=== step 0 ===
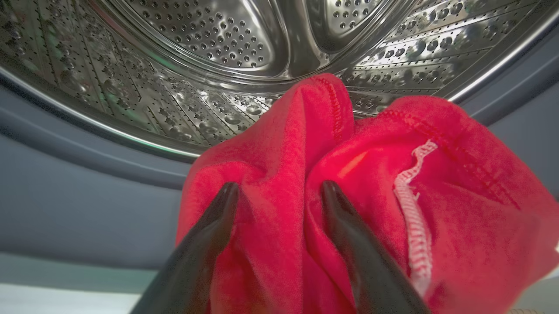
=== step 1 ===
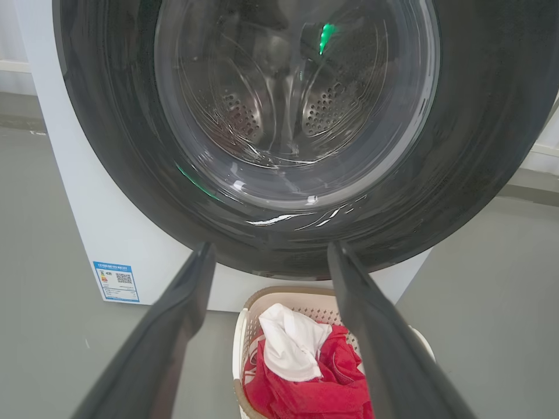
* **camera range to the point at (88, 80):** 30.4 cm
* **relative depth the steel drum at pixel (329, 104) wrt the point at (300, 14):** 6.6 cm
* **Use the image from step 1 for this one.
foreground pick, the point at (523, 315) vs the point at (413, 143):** The point at (413, 143)
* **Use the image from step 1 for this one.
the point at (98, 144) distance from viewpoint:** 34.9 cm
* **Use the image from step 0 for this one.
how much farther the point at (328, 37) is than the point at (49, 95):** 24.8 cm
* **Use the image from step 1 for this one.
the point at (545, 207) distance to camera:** 124.8 cm
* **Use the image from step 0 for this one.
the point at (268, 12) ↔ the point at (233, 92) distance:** 13.8 cm
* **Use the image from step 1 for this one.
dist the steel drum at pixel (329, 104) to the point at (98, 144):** 30.9 cm
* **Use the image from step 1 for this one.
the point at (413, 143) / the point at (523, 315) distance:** 72.7 cm
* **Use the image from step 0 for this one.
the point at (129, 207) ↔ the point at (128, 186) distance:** 1.3 cm
